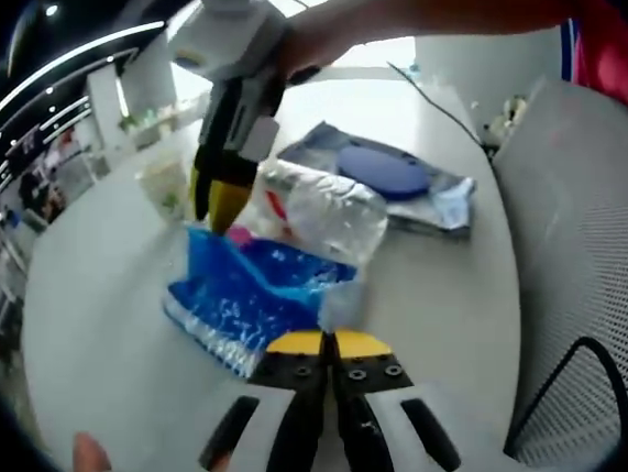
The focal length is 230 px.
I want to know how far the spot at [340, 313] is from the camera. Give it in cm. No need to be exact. It's roughly 12 cm from the lens.
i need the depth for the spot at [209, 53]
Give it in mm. The depth is 104 mm.
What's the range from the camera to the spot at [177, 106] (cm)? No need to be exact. About 265 cm from the camera.
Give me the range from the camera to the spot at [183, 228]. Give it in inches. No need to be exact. Depth: 10 in.
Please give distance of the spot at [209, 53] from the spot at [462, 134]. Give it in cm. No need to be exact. I'd say 50 cm.
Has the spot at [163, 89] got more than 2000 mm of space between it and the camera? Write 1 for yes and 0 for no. 1
